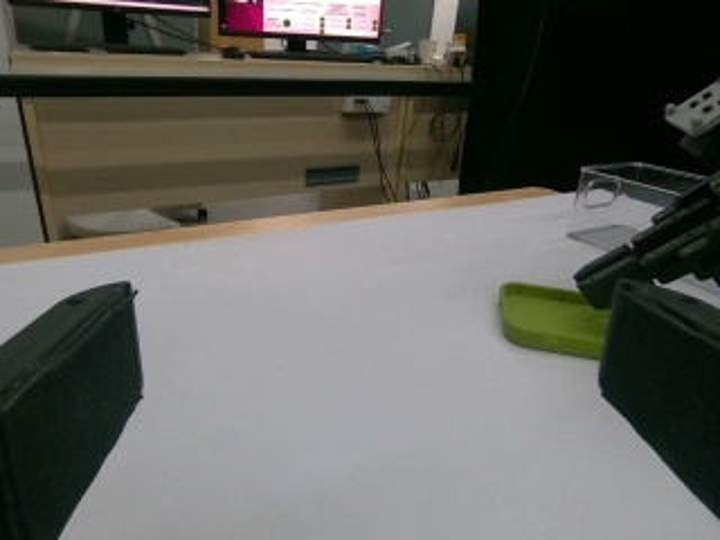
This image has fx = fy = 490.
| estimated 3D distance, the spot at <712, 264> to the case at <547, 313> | 10.2 centimetres |
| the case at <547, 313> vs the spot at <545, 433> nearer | The spot at <545, 433> |
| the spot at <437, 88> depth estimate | 140.2 centimetres |
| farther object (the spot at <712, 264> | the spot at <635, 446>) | The spot at <712, 264> |
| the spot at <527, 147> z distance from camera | 152.1 centimetres |
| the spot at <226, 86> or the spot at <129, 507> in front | The spot at <129, 507> |
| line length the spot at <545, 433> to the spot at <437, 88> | 129.6 centimetres |
